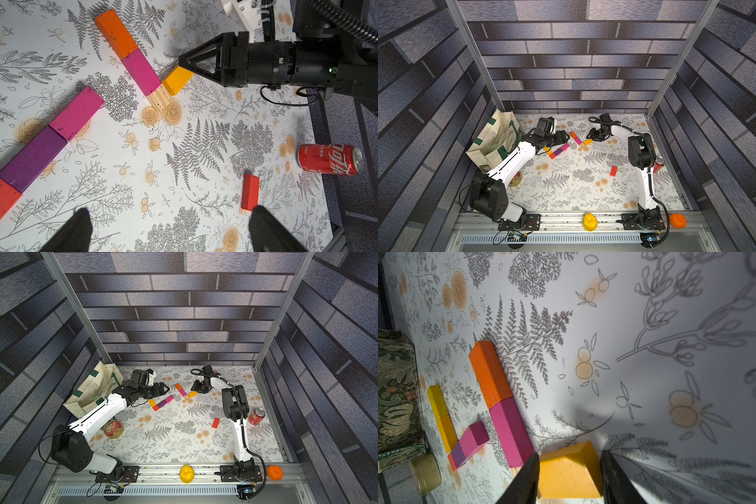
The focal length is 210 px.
The side of the gripper that the wood cube at (158, 99) is on is the left.
